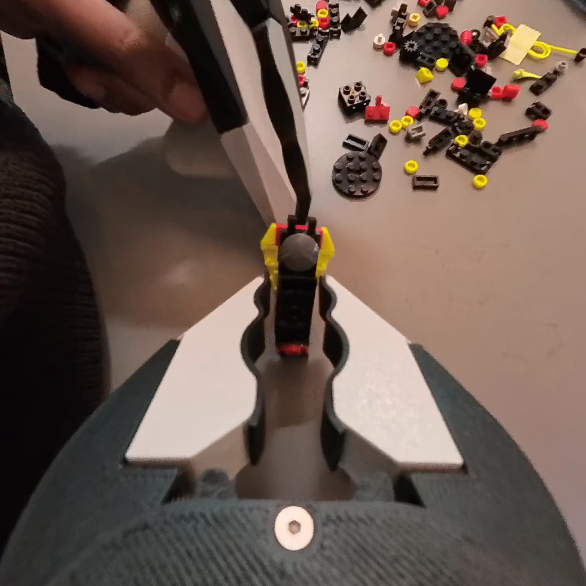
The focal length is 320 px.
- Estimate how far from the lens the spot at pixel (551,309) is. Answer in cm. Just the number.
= 18.5
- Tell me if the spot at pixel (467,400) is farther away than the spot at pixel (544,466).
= no
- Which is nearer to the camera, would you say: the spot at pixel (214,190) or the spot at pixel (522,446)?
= spot at pixel (522,446)
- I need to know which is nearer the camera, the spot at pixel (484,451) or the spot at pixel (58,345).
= spot at pixel (484,451)
